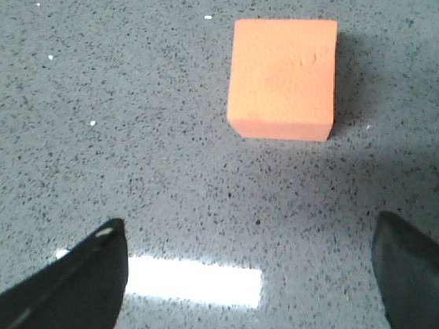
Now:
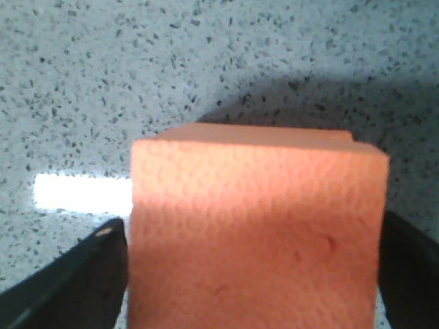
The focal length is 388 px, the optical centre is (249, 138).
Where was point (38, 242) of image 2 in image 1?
[159, 124]
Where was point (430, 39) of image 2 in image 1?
[369, 15]
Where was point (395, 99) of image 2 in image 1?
[354, 44]
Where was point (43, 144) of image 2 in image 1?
[168, 71]
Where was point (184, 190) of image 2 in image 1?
[255, 38]
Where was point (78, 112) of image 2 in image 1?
[188, 54]
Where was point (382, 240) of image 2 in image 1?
on the gripper
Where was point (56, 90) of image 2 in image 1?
[178, 44]
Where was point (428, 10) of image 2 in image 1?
[367, 2]
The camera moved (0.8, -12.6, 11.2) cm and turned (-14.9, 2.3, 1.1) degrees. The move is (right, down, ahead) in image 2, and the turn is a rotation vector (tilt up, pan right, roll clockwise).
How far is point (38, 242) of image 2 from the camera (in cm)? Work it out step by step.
Match in image 1: (159, 124)
Lens distortion: small
Without the rotation = (159, 124) rotated by (14.9, -2.3, -1.1) degrees = (137, 21)
Shift in y = 21 - 242 = -221 px
Pixels from centre = 21 - 138 = -117 px
Depth = (focal length * move down - pixels from centre * move ahead) / shift = (388 * (-12.6) - (-117) * 11.2) / (-221) = (-4888.8 - (-1310.4)) / (-221) = -3578.4 / (-221) = 16.2 cm
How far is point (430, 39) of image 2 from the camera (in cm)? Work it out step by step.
Match in image 1: (369, 15)
Lens distortion: small
Without the rotation = (369, 15) rotated by (14.9, -2.3, -1.1) degrees = (363, -109)
Shift in y = -109 - 39 = -148 px
Pixels from centre = -109 - 138 = -247 px
Depth = (focal length * move down - pixels from centre * move ahead) / shift = (388 * (-12.6) - (-247) * 11.2) / (-148) = (-4888.8 - (-2766.4)) / (-148) = -2122.4 / (-148) = 14.3 cm
